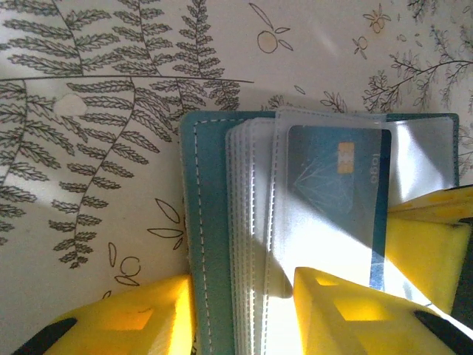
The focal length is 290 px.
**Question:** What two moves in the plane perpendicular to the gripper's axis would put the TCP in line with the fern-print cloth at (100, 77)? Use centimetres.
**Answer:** left by 3.9 centimetres, up by 6.3 centimetres

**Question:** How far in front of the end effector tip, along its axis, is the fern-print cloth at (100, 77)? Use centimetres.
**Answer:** 1.2 centimetres

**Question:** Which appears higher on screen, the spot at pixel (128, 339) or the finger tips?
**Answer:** the finger tips

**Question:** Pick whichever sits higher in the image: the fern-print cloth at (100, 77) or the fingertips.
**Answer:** the fern-print cloth at (100, 77)

